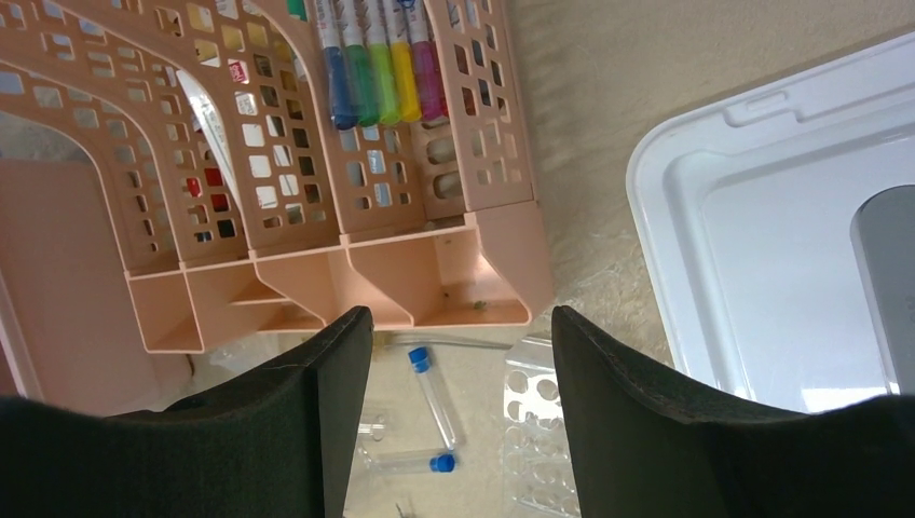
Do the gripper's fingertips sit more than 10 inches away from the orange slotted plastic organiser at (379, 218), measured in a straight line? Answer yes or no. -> no
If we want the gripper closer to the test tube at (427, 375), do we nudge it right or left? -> left
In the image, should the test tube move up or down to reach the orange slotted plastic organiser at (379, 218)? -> up
